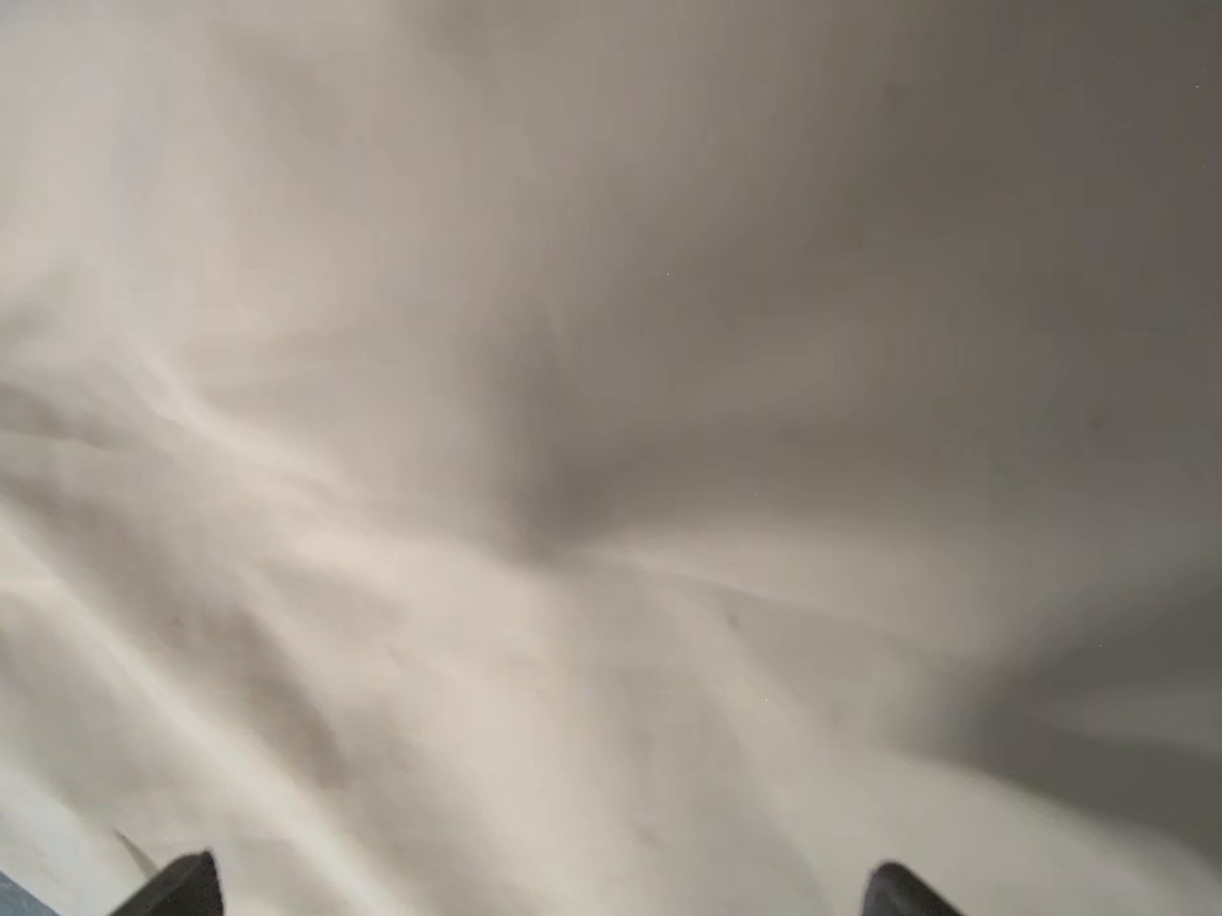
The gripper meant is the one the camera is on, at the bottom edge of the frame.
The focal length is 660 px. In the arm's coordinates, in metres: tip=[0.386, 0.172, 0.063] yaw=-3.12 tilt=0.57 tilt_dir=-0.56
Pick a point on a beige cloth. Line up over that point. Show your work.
Beige cloth: pixel (572, 437)
Going straight down, the gripper lands at: (646, 741)
Error right in the picture ≈ -0.015 m
Error up in the picture ≈ 0.057 m
Picture right, in the arm's axes = (cos(yaw), sin(yaw)) = (cos(-3.12), sin(-3.12)) = (-1.000, -0.022)
Picture up, in the arm's axes = (-sin(yaw), cos(yaw)) = (0.022, -1.000)
Move = error right × picture right + error up × picture up = -0.015 × (-1.000, -0.022) + 0.057 × (0.022, -1.000) = (0.016, -0.057) m
Target = tip + move = (0.386, 0.172) + (0.016, -0.057) = (0.402, 0.115) m
Distance to move = √(0.016² + (-0.057)²) = 0.059 m
Already lined up (within 0.02 m)? 0.059 ≥ 0.02, so no
